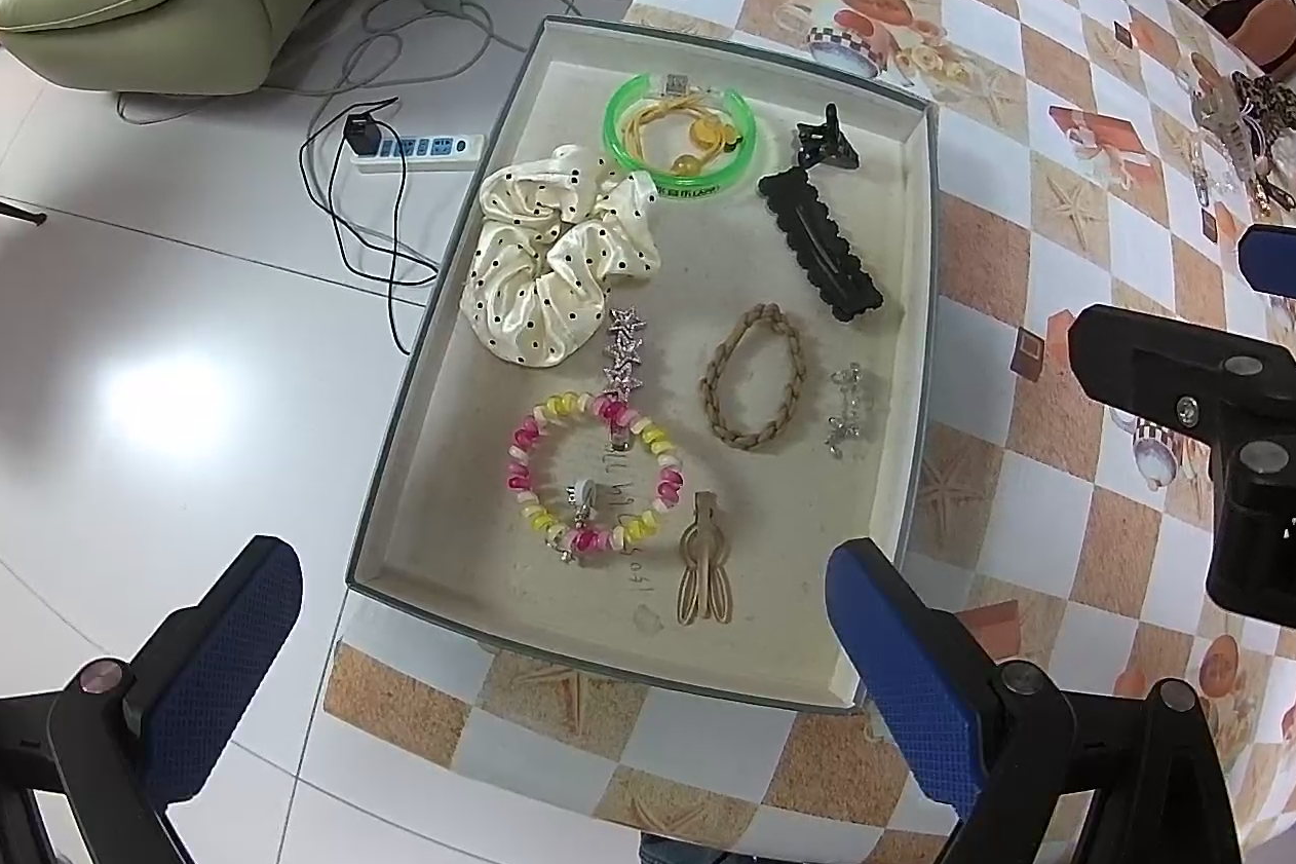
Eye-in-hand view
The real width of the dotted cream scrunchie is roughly 7.7 centimetres.
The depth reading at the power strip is 97.9 centimetres.
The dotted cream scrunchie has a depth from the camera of 28.3 centimetres.
